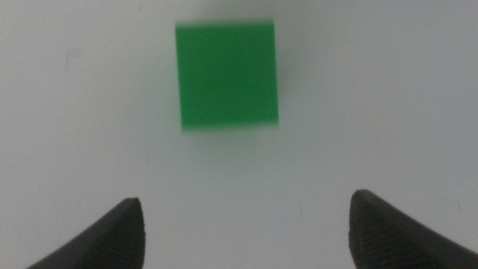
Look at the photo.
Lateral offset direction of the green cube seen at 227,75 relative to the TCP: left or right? left
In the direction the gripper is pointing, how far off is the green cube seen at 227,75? approximately 6.5 centimeters
